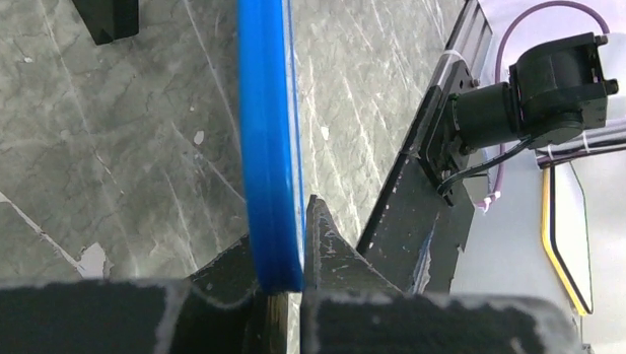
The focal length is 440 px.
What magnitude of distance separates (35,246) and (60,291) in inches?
6.15

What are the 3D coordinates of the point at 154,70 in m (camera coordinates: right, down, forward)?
(-0.078, -0.053, 0.216)

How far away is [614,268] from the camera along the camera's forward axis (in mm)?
937

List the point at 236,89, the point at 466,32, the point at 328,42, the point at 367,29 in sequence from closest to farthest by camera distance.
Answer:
the point at 236,89 < the point at 328,42 < the point at 367,29 < the point at 466,32

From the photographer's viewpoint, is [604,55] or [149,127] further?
[604,55]

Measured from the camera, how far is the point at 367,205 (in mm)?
334

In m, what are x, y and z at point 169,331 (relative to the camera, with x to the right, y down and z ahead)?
(-0.010, 0.011, 0.033)

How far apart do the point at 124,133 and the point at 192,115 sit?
0.04 meters

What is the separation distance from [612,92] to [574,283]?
1.653 ft

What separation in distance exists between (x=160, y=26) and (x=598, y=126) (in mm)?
376

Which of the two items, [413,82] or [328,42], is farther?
[413,82]

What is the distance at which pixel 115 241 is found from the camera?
7.39 inches

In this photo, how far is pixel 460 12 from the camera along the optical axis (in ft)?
2.00

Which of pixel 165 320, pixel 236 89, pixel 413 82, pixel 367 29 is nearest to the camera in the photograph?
pixel 165 320

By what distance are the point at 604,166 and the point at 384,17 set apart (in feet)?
2.55

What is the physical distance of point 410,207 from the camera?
37.8 cm

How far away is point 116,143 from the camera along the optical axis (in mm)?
195

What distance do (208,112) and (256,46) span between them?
0.18 m

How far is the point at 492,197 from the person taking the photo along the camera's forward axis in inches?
20.17

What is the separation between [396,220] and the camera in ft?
1.17

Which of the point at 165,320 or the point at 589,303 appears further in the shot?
the point at 589,303

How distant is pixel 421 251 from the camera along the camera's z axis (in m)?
0.38

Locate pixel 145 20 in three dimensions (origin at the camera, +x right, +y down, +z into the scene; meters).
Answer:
(-0.084, -0.078, 0.216)
